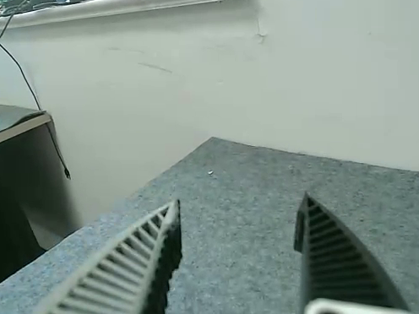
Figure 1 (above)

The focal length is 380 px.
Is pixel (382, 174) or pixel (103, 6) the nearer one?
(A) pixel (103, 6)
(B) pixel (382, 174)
(B) pixel (382, 174)
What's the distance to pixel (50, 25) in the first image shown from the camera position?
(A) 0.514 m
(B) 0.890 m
(B) 0.890 m
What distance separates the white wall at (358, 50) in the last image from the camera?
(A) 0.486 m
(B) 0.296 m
(A) 0.486 m
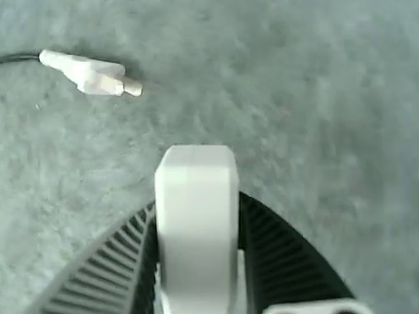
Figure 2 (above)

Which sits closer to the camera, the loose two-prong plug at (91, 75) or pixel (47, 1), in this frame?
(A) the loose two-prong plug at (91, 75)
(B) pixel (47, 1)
(A) the loose two-prong plug at (91, 75)
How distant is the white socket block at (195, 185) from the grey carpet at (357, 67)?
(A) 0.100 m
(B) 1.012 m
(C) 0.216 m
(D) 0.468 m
(A) 0.100 m
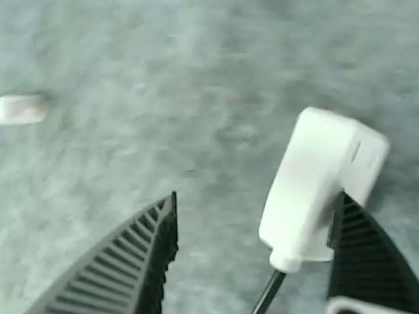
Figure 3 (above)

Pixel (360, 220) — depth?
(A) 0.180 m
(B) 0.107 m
(B) 0.107 m
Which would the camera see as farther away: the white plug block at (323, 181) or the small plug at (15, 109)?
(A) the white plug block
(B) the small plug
(B) the small plug
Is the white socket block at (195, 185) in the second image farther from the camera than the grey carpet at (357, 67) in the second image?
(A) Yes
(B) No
(B) No
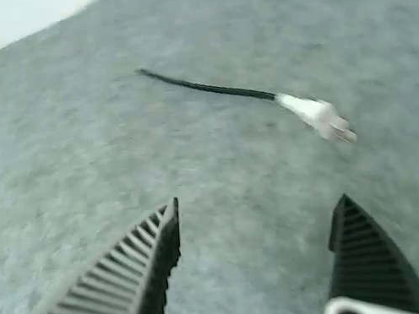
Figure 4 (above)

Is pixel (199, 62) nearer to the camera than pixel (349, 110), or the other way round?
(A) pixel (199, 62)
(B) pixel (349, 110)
(B) pixel (349, 110)
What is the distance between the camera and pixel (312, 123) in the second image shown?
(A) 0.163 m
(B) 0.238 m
(A) 0.163 m
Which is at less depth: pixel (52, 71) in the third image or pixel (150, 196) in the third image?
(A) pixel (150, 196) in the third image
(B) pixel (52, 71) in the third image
(A) pixel (150, 196) in the third image
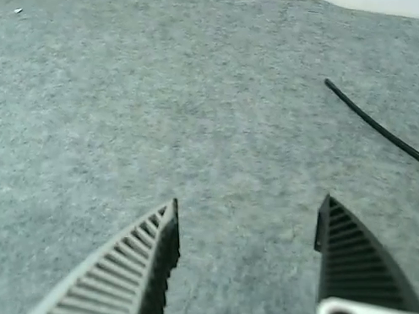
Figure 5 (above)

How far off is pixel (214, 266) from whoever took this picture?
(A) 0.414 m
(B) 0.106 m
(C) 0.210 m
(C) 0.210 m
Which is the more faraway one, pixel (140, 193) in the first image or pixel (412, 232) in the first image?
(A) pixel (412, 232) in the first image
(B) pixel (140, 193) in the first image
(B) pixel (140, 193) in the first image
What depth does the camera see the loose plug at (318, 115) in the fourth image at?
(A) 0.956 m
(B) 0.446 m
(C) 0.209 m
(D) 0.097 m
(C) 0.209 m
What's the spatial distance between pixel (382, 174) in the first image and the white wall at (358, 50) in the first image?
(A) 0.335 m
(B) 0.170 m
(B) 0.170 m
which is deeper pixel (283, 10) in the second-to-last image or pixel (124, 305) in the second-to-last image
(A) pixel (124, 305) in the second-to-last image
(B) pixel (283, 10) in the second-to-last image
(B) pixel (283, 10) in the second-to-last image
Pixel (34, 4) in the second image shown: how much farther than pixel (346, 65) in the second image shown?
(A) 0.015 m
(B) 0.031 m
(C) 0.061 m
(B) 0.031 m
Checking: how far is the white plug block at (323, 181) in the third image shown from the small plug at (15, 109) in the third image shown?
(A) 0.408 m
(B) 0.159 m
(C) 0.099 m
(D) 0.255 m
(B) 0.159 m
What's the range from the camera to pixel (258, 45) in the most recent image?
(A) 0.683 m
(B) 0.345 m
(B) 0.345 m
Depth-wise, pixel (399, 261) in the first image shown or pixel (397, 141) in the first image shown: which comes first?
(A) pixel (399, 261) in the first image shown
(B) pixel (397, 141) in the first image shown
(A) pixel (399, 261) in the first image shown
